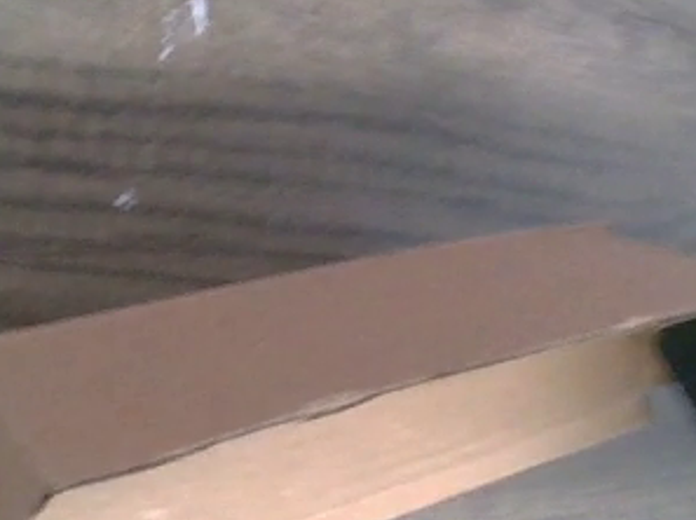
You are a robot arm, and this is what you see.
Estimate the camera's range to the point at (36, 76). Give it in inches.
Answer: ~10.1 in
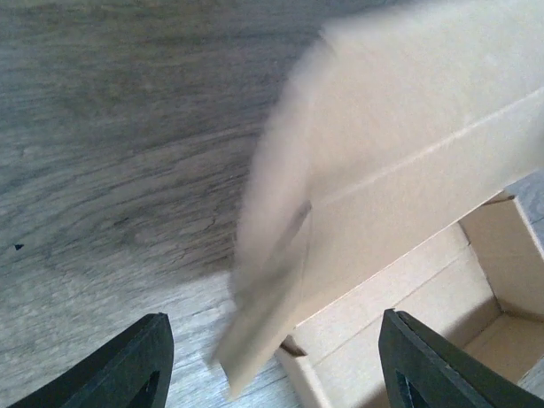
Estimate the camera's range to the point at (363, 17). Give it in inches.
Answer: ~11.0 in
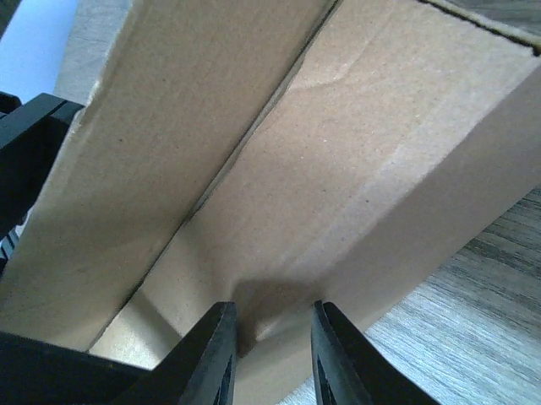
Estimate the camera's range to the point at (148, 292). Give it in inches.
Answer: ~4.7 in
